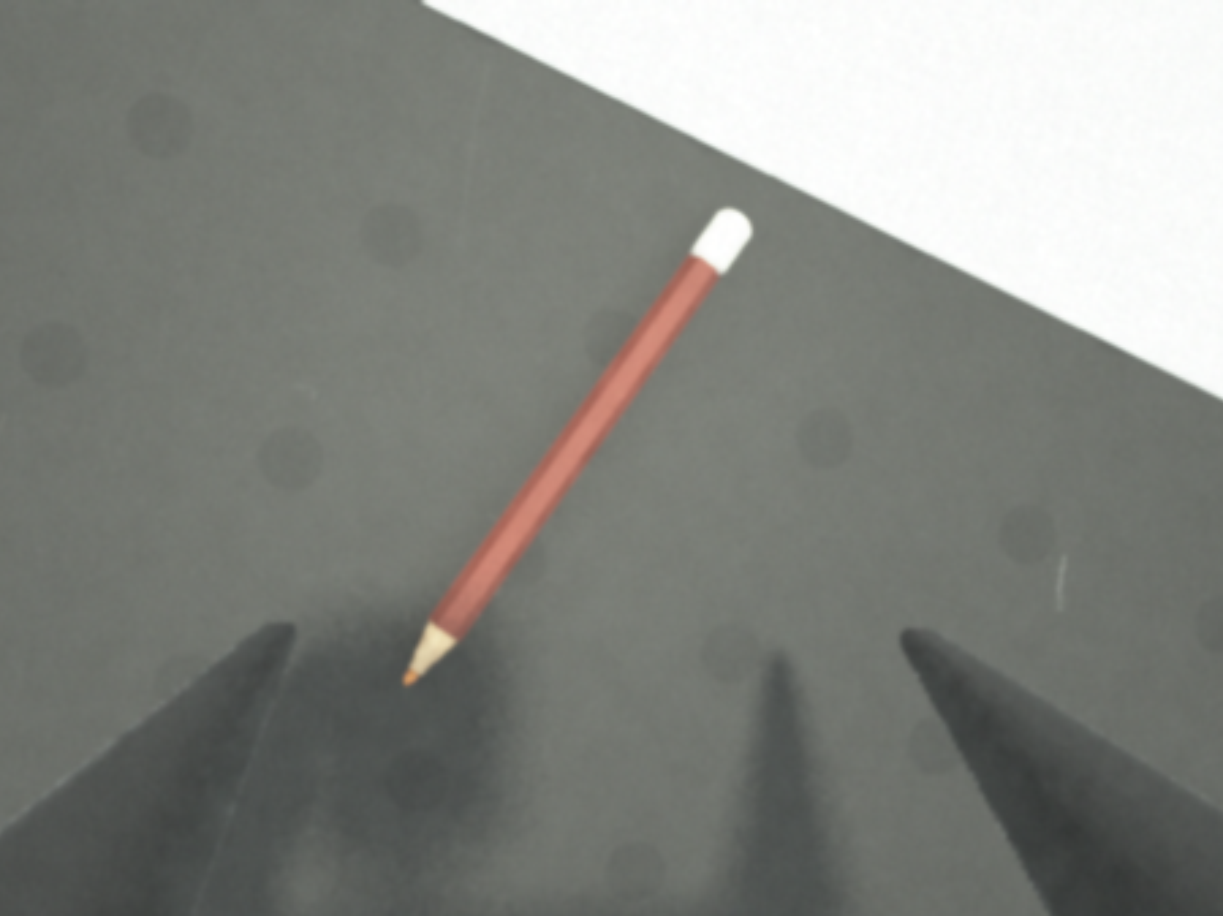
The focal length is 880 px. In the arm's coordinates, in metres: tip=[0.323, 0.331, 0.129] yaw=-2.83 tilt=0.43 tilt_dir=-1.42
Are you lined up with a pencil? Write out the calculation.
Pencil: at (580, 438)
Going straight down, the gripper lands at: (563, 599)
Error right in the picture ~ 0.002 m
Error up in the picture ~ 0.032 m
Picture right, in the arm's axes = (cos(yaw), sin(yaw)) = (cos(-2.83), sin(-2.83)) = (-0.952, -0.307)
Picture up, in the arm's axes = (-sin(yaw), cos(yaw)) = (0.307, -0.952)
Move = error right * picture right + error up * picture up = 0.002 * (-0.952, -0.307) + 0.032 * (0.307, -0.952) = (0.008, -0.031) m
Target = tip + move = (0.323, 0.331) + (0.008, -0.031) = (0.331, 0.300) m
Length of the move = sqrt(0.008**2 + (-0.031)**2) = 0.032 m
Lined up (within 0.02 m)? 0.032 >= 0.02, so no
